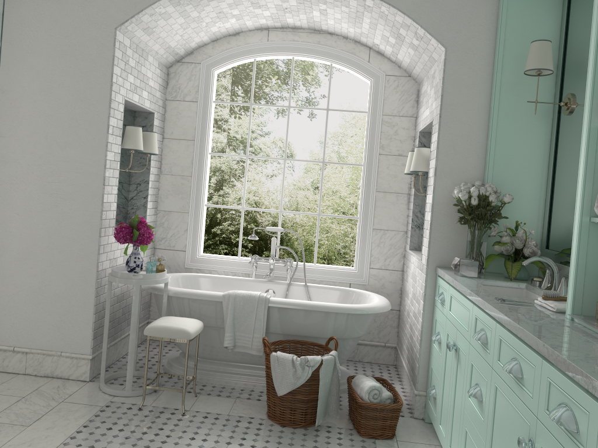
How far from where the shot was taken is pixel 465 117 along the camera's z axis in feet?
12.4

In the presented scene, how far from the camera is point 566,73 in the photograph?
354cm

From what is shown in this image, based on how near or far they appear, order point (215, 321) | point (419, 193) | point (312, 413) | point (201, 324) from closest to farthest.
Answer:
point (312, 413) → point (201, 324) → point (215, 321) → point (419, 193)

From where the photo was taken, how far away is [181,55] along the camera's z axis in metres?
5.11

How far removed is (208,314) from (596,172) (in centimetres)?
294

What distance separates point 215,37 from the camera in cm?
506

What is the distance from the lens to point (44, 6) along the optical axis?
158 inches

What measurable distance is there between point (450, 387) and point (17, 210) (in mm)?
3420

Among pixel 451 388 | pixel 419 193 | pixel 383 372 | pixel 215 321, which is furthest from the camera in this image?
pixel 383 372

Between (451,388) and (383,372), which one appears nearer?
(451,388)

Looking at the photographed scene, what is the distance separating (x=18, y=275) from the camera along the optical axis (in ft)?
13.3

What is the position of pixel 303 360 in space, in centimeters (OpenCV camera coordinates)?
(3, 105, 345)

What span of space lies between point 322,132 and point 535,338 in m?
8.49

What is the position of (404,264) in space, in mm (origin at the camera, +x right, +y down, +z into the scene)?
(1020, 603, 5007)

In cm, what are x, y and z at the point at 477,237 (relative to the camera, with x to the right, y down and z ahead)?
(121, 24, 351)

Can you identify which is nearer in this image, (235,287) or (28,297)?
(28,297)

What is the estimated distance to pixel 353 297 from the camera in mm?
4714

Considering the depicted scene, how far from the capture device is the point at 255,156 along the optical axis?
5.16m

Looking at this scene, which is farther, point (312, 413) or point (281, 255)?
point (281, 255)

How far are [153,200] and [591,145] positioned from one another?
12.9 feet

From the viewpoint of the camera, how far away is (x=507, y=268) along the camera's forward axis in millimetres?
3327

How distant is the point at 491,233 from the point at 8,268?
368cm

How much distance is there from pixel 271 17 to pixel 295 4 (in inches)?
16.6
